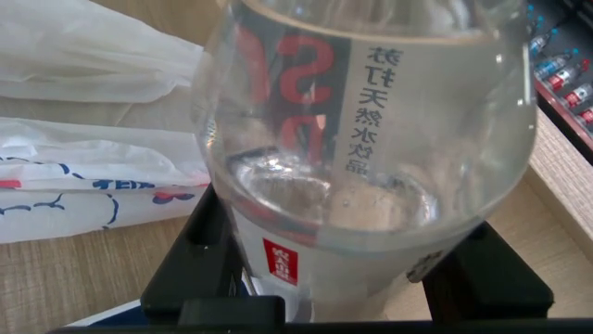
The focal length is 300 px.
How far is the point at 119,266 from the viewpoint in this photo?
20.2cm

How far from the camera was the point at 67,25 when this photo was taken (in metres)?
0.22

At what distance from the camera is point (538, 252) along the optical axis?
224 mm

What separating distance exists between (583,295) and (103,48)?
413 millimetres

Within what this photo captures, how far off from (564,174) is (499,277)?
184 mm

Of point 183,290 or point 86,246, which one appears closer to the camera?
point 183,290

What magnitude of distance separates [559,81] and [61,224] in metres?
1.54

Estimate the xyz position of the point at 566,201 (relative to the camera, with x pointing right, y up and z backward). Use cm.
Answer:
(18.2, -2.5, -19.9)

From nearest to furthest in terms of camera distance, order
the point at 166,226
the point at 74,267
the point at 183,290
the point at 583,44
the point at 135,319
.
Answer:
1. the point at 183,290
2. the point at 135,319
3. the point at 74,267
4. the point at 166,226
5. the point at 583,44

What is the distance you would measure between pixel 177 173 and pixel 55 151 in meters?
0.06

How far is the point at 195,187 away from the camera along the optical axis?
0.693 feet

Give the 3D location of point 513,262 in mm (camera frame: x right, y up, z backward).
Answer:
(55, -25, -75)

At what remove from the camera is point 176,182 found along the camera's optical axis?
0.19m

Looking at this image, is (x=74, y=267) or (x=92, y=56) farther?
(x=92, y=56)

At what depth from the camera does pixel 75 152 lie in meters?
0.15

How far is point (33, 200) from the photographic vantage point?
0.479 feet

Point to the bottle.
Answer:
(372, 139)

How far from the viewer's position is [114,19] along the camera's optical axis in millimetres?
259
